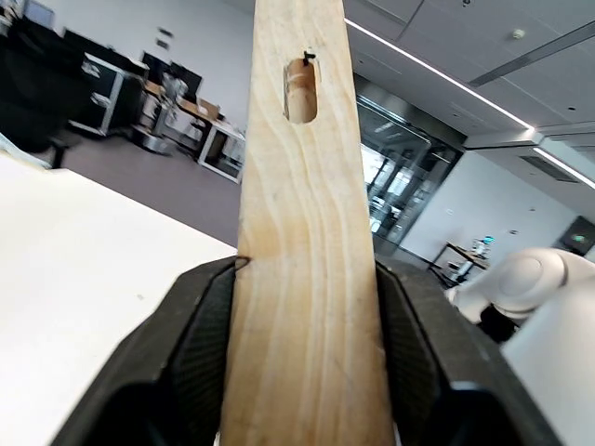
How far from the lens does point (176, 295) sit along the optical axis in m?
0.069

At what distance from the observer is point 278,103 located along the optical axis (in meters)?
0.103

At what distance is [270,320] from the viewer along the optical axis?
7.7cm

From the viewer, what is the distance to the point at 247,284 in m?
0.081

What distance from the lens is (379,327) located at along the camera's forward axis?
0.077 metres

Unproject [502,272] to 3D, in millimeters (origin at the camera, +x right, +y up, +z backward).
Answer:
(223, -33, -316)

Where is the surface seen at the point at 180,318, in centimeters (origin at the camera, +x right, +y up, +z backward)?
(-2.7, -1.6, -6.1)

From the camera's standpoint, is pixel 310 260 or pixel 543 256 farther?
pixel 543 256

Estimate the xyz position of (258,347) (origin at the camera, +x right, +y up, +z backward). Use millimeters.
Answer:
(-12, -28, -74)

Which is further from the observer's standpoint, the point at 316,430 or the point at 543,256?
the point at 543,256

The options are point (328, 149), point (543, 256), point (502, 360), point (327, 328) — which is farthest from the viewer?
point (543, 256)

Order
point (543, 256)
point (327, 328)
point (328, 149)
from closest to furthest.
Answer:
point (327, 328) < point (328, 149) < point (543, 256)

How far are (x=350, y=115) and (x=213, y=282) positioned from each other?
78 mm

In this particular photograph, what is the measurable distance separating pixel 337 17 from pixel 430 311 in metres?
0.126

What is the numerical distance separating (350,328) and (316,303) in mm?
12

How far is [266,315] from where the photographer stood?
78 mm

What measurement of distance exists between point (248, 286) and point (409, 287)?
0.044 meters

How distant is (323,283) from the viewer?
0.270 feet

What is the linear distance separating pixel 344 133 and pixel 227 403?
0.092 meters

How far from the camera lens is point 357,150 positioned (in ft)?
0.329

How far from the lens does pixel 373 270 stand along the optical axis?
0.084 metres

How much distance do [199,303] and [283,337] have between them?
24 millimetres

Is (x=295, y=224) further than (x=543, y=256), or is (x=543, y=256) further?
(x=543, y=256)
